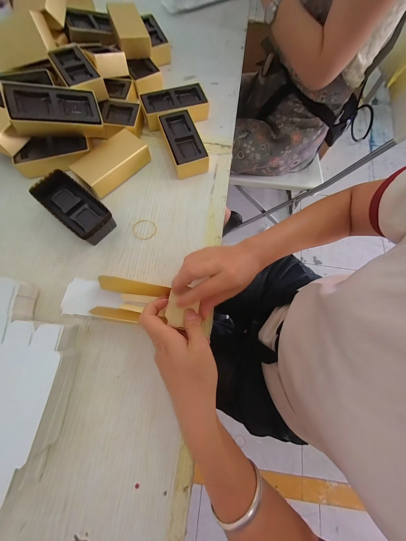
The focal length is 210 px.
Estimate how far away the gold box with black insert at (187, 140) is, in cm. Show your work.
Edges: (173, 112), (196, 175)
Real span: about 11.5 cm
Span in pixels = sqrt((196 - 173)^2 + (175 - 112)^2) = 67 px
Depth = focal length * real span / span in pixels = 210 * 11.5 / 67 = 36.0 cm
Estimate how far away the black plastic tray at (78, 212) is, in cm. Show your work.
Edges: (42, 178), (107, 235)
Real span: about 13.0 cm
Span in pixels = sqrt((107 - 42)^2 + (235 - 178)^2) = 86 px
Depth = focal length * real span / span in pixels = 210 * 13.0 / 86 = 31.7 cm
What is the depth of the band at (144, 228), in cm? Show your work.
Edges: (132, 229), (156, 229)
Real span: about 3.8 cm
Span in pixels = 156 - 132 = 24 px
Depth = focal length * real span / span in pixels = 210 * 3.8 / 24 = 33.2 cm
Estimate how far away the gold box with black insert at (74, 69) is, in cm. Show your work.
Edges: (59, 47), (99, 101)
Real span: about 11.5 cm
Span in pixels = sqrt((99 - 59)^2 + (101 - 47)^2) = 67 px
Depth = focal length * real span / span in pixels = 210 * 11.5 / 67 = 36.0 cm
